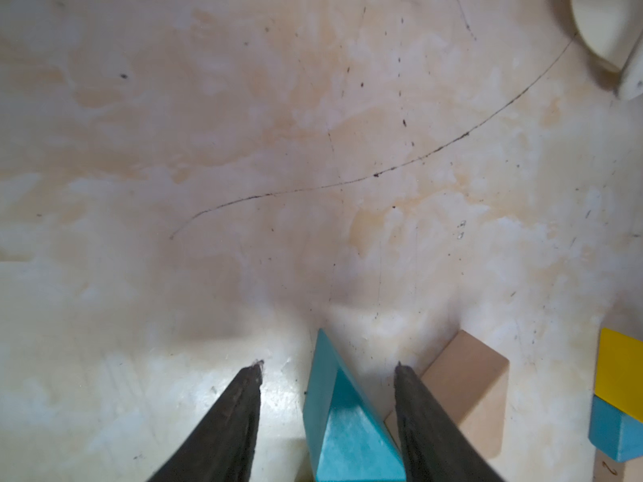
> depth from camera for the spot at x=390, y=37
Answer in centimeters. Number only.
11.1
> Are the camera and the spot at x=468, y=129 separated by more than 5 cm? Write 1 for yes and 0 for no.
1
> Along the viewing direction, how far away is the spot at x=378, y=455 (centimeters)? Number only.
10.1
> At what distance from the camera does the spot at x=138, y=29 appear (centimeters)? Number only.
9.1
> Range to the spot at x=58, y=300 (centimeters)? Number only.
9.6
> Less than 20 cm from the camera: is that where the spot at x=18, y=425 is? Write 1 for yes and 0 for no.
1
